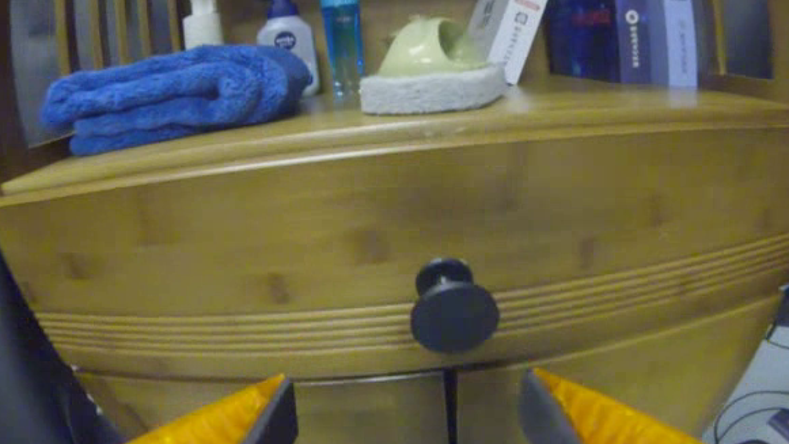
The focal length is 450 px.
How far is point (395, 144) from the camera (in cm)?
19.6
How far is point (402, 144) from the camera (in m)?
0.195
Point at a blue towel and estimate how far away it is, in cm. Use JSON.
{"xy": [208, 87], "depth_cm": 23.5}
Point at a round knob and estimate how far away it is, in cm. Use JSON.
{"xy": [455, 315], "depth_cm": 19.0}
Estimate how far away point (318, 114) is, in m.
0.274
